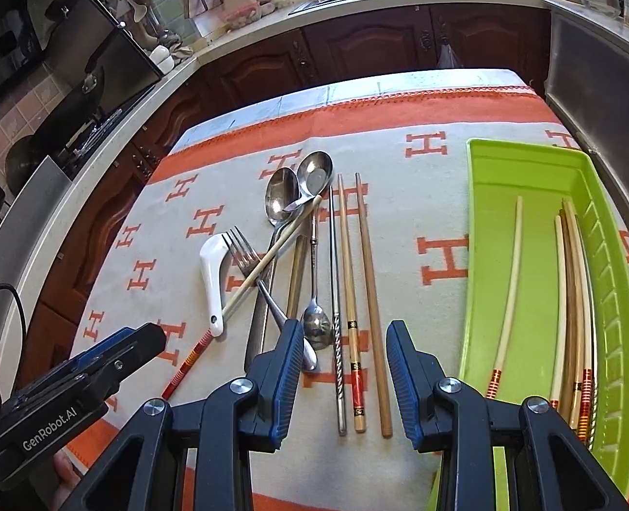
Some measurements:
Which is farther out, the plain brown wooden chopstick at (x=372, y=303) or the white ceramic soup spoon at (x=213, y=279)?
the white ceramic soup spoon
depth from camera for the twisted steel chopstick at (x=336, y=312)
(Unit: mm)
218 mm
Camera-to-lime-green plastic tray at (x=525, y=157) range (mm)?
200 mm
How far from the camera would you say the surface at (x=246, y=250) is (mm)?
290 mm
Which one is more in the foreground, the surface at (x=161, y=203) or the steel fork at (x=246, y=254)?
the steel fork at (x=246, y=254)
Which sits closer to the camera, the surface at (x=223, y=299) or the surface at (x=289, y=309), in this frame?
the surface at (x=289, y=309)
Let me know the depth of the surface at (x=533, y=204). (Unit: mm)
208 mm
